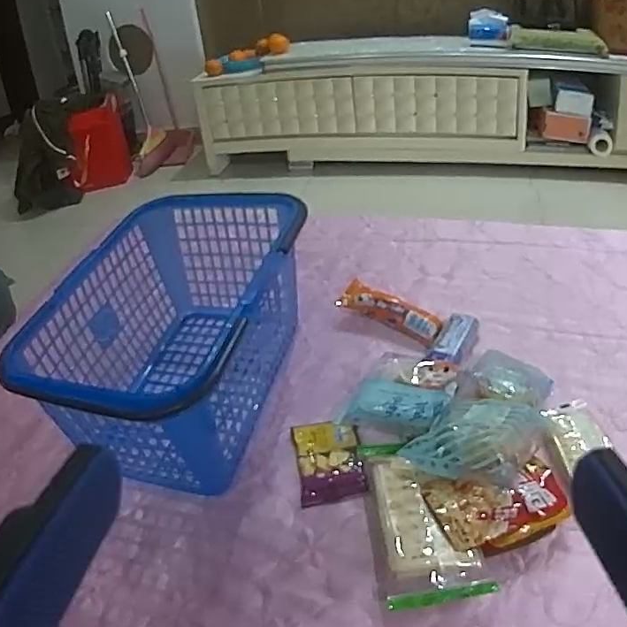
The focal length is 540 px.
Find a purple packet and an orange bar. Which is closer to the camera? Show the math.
Purple packet: pixel (330, 463), depth: about 36.7 cm
Orange bar: pixel (387, 310), depth: about 48.3 cm
Comparison: 36.7 < 48.3
Closer: purple packet
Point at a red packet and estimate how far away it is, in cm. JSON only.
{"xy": [538, 503], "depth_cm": 30.9}
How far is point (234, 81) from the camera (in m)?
1.637
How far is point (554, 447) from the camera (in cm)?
35.1
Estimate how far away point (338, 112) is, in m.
1.643
